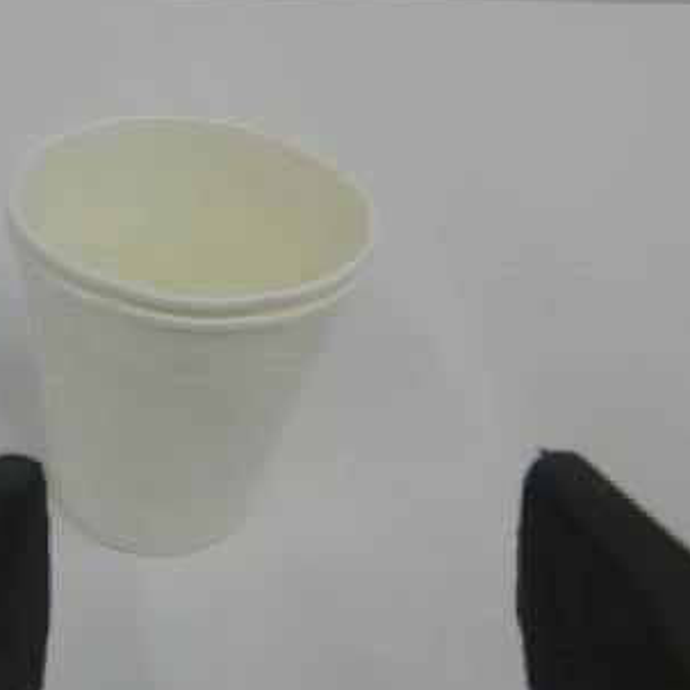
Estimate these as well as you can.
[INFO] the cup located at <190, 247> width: 7 cm.
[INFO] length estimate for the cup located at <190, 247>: 10 cm.
